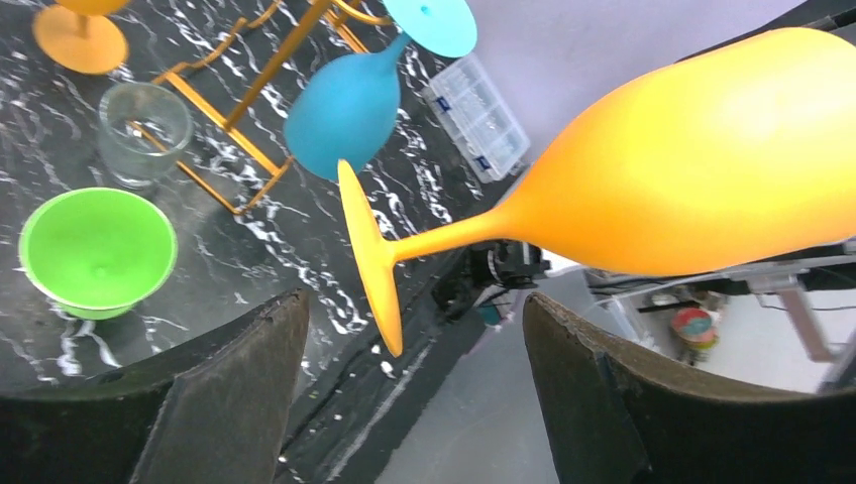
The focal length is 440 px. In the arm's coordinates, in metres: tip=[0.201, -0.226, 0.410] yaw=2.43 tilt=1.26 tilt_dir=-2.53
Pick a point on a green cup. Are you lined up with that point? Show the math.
Green cup: at (96, 242)
Going straight down, the gripper lands at: (181, 349)
Gap right in the image ≈ -0.090 m
Gap up in the image ≈ 0.073 m
Image right, in the arm's axes = (cos(yaw), sin(yaw)) = (cos(2.43), sin(2.43)) = (-0.757, 0.653)
Image up, in the arm's axes = (-sin(yaw), cos(yaw)) = (-0.653, -0.757)
Move = gap right * image right + gap up * image up = -0.090 * (-0.757, 0.653) + 0.073 * (-0.653, -0.757) = (0.020, -0.114) m
Target = tip + move = (0.201, -0.226) + (0.020, -0.114) = (0.221, -0.340) m
Distance to move = sqrt(0.020^2 + (-0.114)^2) = 0.116 m
Lined up (within 0.02 m)? 0.116 >= 0.02, so no
